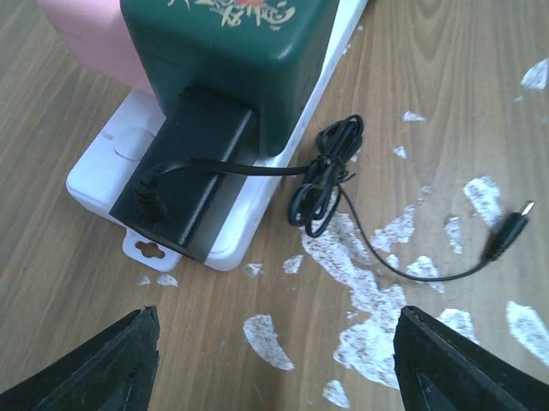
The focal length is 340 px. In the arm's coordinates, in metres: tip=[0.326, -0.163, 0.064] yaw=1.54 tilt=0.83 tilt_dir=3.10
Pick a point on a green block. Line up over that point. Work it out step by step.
Green block: at (256, 51)
Spot straight below the gripper: (274, 334)
Error right in the image ≈ -0.004 m
Error up in the image ≈ 0.069 m
Image right, in the arm's axes = (cos(yaw), sin(yaw)) = (cos(1.54), sin(1.54)) = (0.031, 1.000)
Image up, in the arm's axes = (-sin(yaw), cos(yaw)) = (-1.000, 0.031)
Move = error right × image right + error up × image up = -0.004 × (0.031, 1.000) + 0.069 × (-1.000, 0.031) = (-0.069, -0.002) m
Goal = tip + move = (0.326, -0.163) + (-0.069, -0.002) = (0.257, -0.165) m
Distance to move = √((-0.069)² + (-0.002)²) = 0.069 m
Lined up before moving (within 0.02 m)? 0.069 ≥ 0.02, so no
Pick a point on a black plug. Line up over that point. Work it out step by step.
Black plug: at (503, 237)
Spot straight below the gripper: (274, 334)
Error right in the image ≈ 0.112 m
Error up in the image ≈ 0.042 m
Image right, in the arm's axes = (cos(yaw), sin(yaw)) = (cos(1.54), sin(1.54)) = (0.031, 1.000)
Image up, in the arm's axes = (-sin(yaw), cos(yaw)) = (-1.000, 0.031)
Move = error right × image right + error up × image up = 0.112 × (0.031, 1.000) + 0.042 × (-1.000, 0.031) = (-0.039, 0.113) m
Goal = tip + move = (0.326, -0.163) + (-0.039, 0.113) = (0.287, -0.050) m
Distance to move = √((-0.039)² + 0.113²) = 0.120 m
Lined up before moving (within 0.02 m)? 0.120 ≥ 0.02, so no
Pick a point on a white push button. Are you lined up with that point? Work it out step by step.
White push button: at (134, 140)
Spot straight below the gripper: (274, 334)
Error right in the image ≈ -0.060 m
Error up in the image ≈ 0.079 m
Image right, in the arm's axes = (cos(yaw), sin(yaw)) = (cos(1.54), sin(1.54)) = (0.031, 1.000)
Image up, in the arm's axes = (-sin(yaw), cos(yaw)) = (-1.000, 0.031)
Move = error right × image right + error up × image up = -0.060 × (0.031, 1.000) + 0.079 × (-1.000, 0.031) = (-0.081, -0.058) m
Goal = tip + move = (0.326, -0.163) + (-0.081, -0.058) = (0.245, -0.221) m
Distance to move = √((-0.081)² + (-0.058)²) = 0.100 m
Lined up (within 0.02 m)? 0.100 ≥ 0.02, so no
